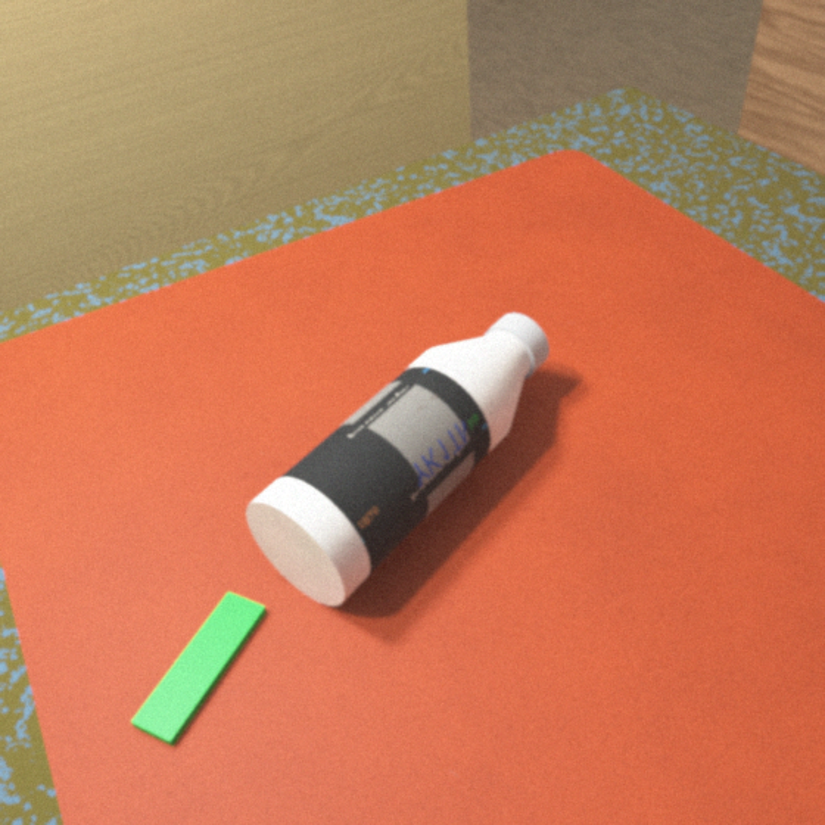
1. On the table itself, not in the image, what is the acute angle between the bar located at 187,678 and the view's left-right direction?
64°.
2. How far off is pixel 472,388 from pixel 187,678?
0.162 m.
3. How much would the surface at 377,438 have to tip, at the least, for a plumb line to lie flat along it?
81°.
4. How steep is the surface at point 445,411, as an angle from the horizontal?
34°.
